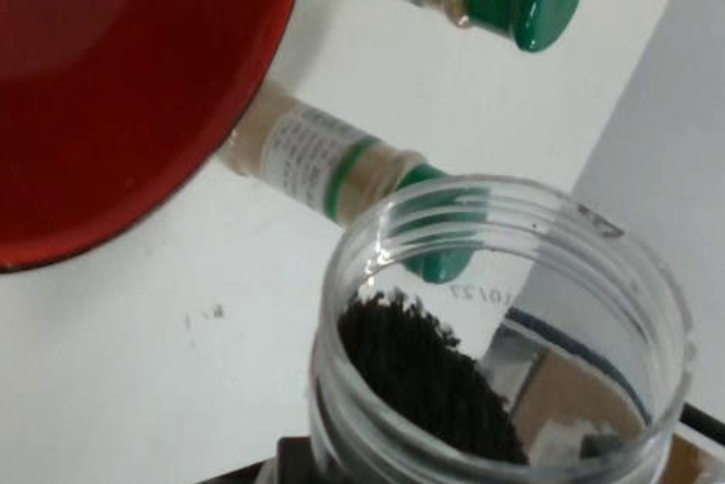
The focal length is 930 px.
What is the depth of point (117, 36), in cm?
25.5
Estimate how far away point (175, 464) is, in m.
0.460
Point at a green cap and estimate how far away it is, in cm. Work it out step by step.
Pixel: (535, 23)
Endpoints: (476, 26), (567, 26)
Apparent span = 567 - 476 = 91 px
Real span ≈ 2.8 cm
Depth = focal length · real span / apparent span = 930 · 2.8 / 91 = 28.6 cm
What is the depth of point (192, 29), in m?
0.255
